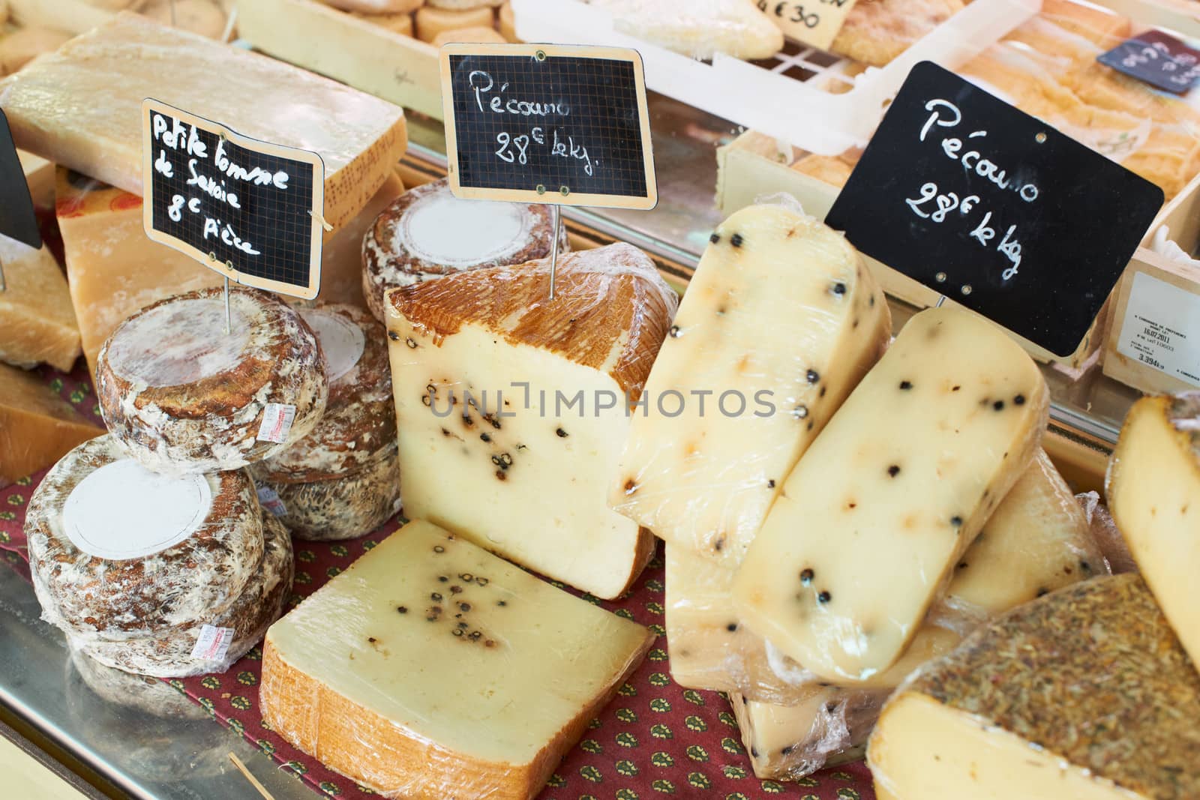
(1) How wide is the round cheese with brown crust located at <138, 543> where the fingers would close on it in mm? Return JSON.
Solution: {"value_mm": 115}
(2) From where this photo was taken, how far away is the black chalkboard sign located at <994, 208> in mm? Return JSON.
Solution: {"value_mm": 705}
(3) The black chalkboard sign located at <994, 208>: how long in mm? Return JSON.
Solution: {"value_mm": 128}
